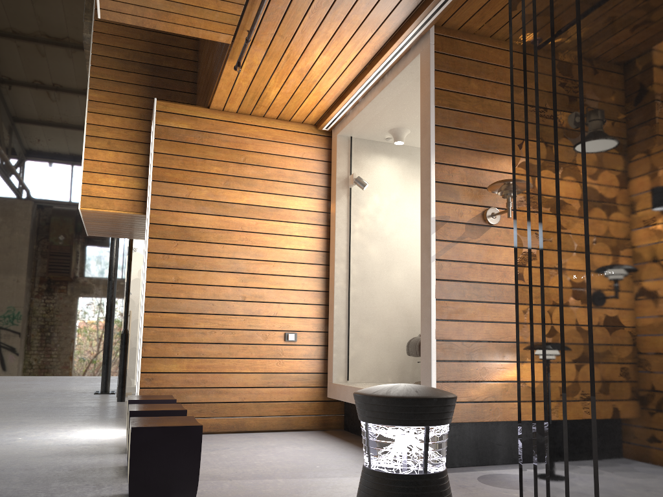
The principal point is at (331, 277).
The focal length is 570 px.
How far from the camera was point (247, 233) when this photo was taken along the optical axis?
18.1 feet

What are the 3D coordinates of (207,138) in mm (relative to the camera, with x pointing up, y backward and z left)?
(1329, -5480, 1185)

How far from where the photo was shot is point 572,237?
1.23 meters

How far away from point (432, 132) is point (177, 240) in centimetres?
260

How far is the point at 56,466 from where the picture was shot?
3716mm

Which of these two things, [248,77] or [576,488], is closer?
[576,488]

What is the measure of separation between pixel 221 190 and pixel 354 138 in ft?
4.75

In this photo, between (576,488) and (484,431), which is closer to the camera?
(576,488)

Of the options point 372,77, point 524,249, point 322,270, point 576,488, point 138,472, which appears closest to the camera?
point 576,488

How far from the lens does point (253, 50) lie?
442 cm

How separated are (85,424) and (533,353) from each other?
547 cm

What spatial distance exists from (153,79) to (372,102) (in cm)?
295

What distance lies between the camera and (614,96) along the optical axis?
121 cm

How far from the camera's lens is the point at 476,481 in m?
3.49

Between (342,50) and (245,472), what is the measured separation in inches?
124

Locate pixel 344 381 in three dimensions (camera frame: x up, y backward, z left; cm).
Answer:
(-100, -548, -13)

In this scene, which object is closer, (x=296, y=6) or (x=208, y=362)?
(x=296, y=6)

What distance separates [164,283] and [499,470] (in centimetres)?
322

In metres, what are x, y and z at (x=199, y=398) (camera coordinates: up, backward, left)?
(-1.10, -5.19, 1.19)

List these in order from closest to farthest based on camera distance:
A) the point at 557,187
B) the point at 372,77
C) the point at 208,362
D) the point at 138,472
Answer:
the point at 557,187
the point at 138,472
the point at 372,77
the point at 208,362

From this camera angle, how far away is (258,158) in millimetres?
5630

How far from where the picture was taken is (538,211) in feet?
4.24

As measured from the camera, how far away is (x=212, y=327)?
5.29 meters
